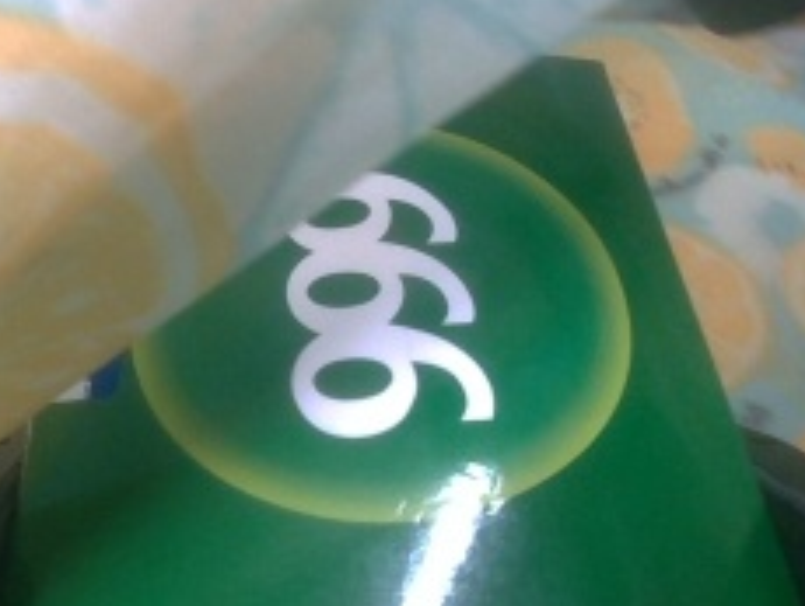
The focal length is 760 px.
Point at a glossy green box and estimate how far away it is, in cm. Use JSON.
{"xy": [376, 516], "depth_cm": 6.7}
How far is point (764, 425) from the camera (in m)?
0.166
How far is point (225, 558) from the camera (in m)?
0.065
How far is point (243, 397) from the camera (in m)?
0.073
